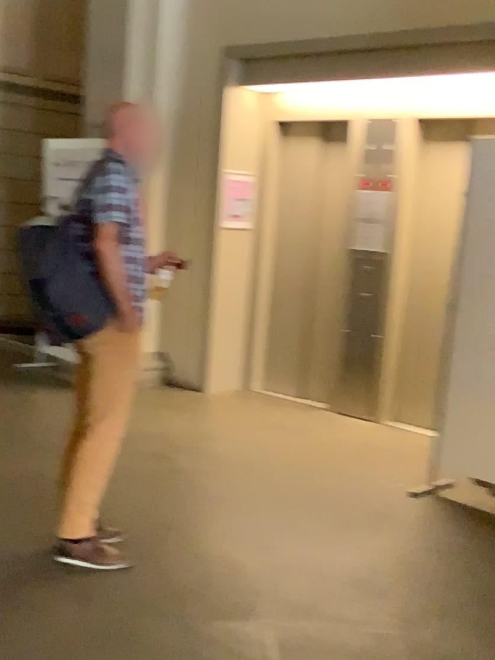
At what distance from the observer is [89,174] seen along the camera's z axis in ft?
12.1

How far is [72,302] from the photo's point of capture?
3585 millimetres

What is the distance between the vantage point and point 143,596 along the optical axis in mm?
3541

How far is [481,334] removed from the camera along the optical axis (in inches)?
196

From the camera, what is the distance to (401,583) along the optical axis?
3866mm

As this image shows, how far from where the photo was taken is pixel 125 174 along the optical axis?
3.74 metres

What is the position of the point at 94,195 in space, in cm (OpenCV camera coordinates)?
(-59, -52, 364)

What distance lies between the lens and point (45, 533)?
4111 millimetres

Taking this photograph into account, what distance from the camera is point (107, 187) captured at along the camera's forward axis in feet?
12.0

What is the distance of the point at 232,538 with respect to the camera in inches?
167
